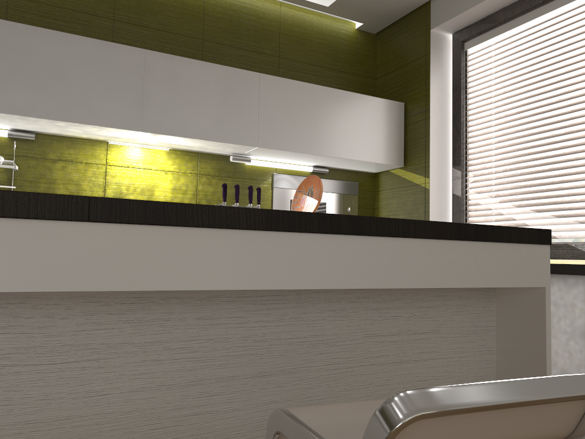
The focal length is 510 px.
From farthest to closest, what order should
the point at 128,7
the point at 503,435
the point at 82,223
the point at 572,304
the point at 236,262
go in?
the point at 128,7 → the point at 572,304 → the point at 236,262 → the point at 82,223 → the point at 503,435

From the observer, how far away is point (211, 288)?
116 centimetres

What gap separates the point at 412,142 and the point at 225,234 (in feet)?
7.86

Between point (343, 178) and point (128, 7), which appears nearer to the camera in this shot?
point (128, 7)

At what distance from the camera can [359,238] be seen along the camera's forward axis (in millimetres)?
1359

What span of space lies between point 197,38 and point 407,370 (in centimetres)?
234

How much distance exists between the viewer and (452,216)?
10.4 ft

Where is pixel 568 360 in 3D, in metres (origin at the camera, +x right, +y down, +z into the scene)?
(1.25, 0.64, 2.30)

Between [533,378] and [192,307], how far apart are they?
34.4 inches

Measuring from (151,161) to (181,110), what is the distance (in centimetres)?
41

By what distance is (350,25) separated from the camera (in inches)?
143

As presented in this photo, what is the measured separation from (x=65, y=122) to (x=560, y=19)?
1158 centimetres

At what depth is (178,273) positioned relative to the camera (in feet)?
3.70

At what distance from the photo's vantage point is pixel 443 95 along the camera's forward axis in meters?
3.25

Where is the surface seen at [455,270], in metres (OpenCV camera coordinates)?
(0.49, 0.15, 1.52)

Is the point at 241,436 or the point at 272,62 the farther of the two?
the point at 272,62

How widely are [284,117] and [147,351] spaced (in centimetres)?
194

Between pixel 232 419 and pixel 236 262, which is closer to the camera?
pixel 236 262

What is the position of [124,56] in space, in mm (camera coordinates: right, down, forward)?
(-846, -818, 2548)

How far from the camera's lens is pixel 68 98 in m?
2.42

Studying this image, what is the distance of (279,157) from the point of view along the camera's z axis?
3147 mm

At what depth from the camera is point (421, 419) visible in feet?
2.01

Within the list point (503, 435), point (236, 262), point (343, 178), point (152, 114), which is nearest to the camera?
point (503, 435)
